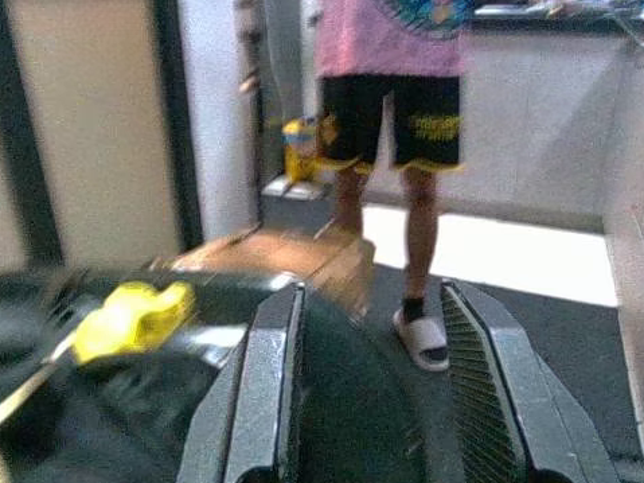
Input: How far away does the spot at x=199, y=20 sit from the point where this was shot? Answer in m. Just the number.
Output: 1.092
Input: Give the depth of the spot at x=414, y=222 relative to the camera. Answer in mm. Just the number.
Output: 1395
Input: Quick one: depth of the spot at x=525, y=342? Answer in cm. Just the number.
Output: 8.7
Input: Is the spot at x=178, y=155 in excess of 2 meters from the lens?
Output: no
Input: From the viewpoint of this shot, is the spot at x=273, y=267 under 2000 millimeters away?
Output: yes
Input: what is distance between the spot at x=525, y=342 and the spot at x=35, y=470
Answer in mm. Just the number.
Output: 176
